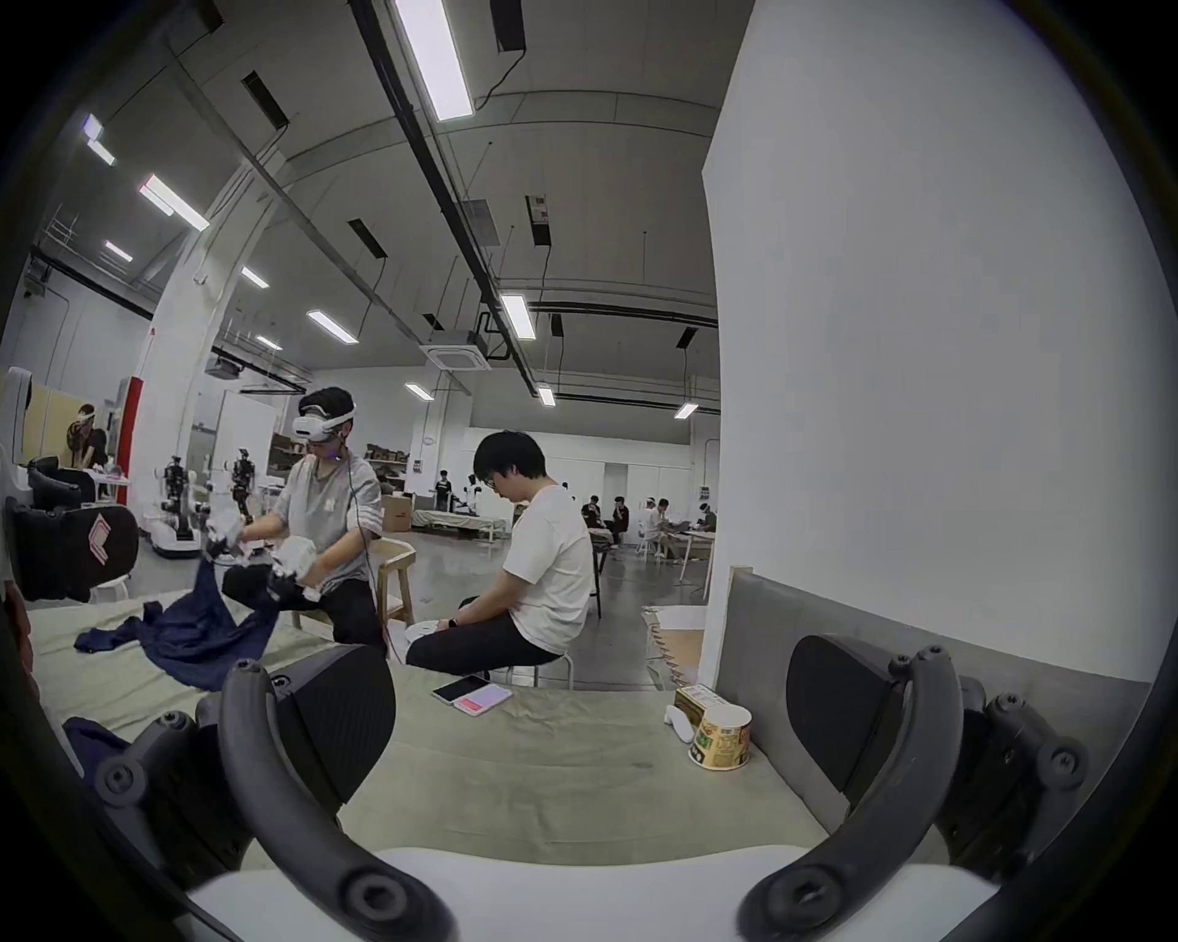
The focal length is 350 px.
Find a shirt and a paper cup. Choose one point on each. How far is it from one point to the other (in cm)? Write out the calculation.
Shirt: at (550, 554), depth ≈ 102.2 cm
Paper cup: at (718, 747), depth ≈ 51.8 cm
Difference across the image ≈ 47.4 cm
Depth difference = 102.2 − 51.8 = 50.4 cm
Distance = √(difference across the image² + depth difference²) = √(47.4² + 50.4²) = 69.2 cm
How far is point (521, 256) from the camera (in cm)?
550.0
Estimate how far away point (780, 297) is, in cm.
89.5
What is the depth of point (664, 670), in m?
1.87
